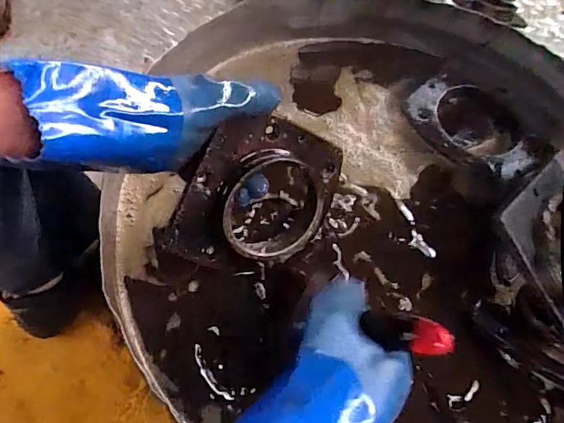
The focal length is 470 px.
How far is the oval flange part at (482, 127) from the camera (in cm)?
53.5
